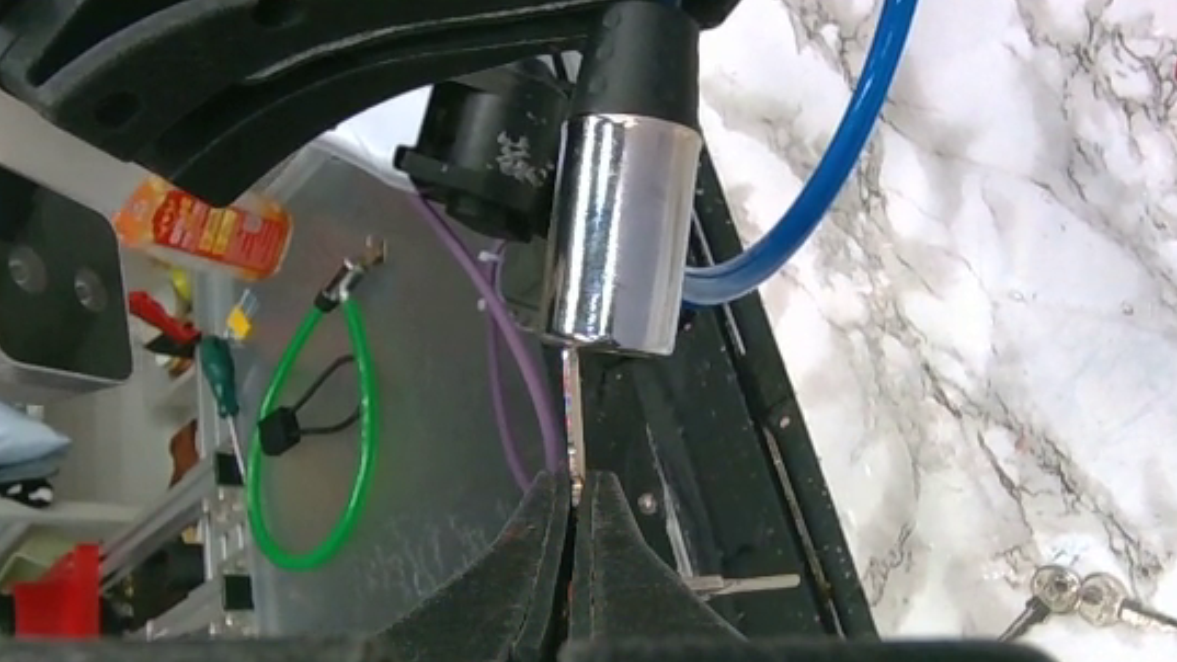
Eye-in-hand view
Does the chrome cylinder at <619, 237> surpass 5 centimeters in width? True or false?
False.
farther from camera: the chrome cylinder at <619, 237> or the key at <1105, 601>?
Probably the key.
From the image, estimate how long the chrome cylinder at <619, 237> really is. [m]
That's around 0.039 meters.
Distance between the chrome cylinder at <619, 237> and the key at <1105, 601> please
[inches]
It's about 11.5 inches.
